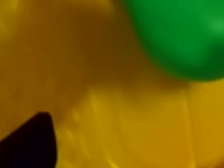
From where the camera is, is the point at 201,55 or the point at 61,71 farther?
the point at 61,71

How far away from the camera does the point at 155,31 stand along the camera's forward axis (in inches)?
5.93

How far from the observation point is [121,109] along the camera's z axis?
22.6cm

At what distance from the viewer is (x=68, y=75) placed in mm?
214

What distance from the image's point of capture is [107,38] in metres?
0.209

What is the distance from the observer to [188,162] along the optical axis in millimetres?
231

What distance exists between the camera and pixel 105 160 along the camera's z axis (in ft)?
0.778

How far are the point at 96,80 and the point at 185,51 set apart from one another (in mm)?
85

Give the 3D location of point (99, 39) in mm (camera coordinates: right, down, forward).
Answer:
(-8, -27, 210)

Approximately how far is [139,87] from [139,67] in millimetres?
14

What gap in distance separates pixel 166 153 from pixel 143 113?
34mm

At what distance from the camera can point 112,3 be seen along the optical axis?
20.0 cm

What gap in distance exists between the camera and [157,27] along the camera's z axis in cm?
14.9

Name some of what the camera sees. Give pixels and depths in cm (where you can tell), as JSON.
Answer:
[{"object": "yellow basket", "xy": [3, 25]}, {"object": "green pear", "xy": [192, 10], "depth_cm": 14.0}]

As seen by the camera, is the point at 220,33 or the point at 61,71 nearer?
the point at 220,33

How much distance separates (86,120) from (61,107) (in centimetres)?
2.0

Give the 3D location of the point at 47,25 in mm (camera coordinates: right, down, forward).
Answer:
(-40, -35, 201)
